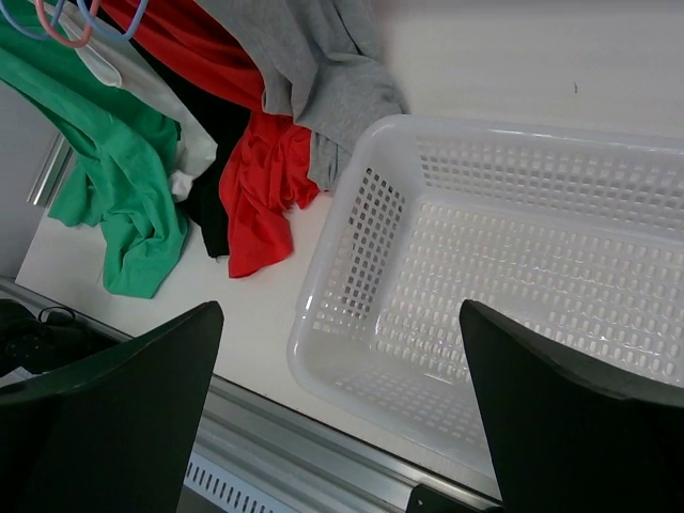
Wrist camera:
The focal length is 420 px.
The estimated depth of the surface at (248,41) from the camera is 0.36 metres.
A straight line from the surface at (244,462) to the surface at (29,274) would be 0.55 metres long.
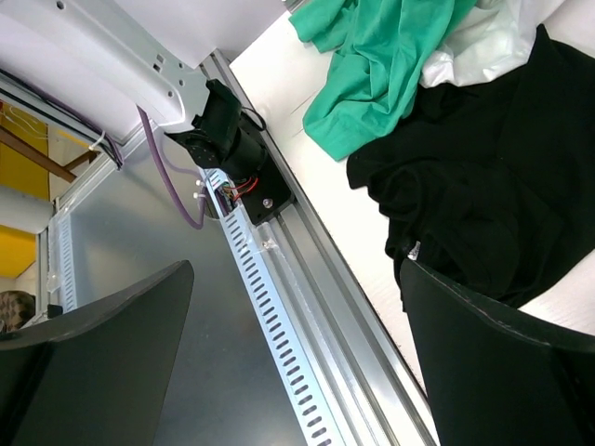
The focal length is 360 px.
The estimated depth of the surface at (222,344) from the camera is 0.46 metres.
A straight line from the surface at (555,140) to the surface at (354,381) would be 0.29 metres long.
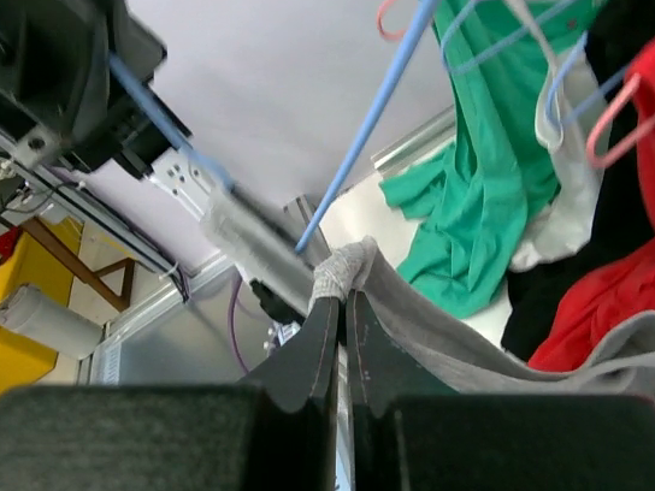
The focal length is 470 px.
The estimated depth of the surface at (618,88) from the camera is 0.31 metres.
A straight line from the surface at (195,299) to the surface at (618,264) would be 0.71 metres long.
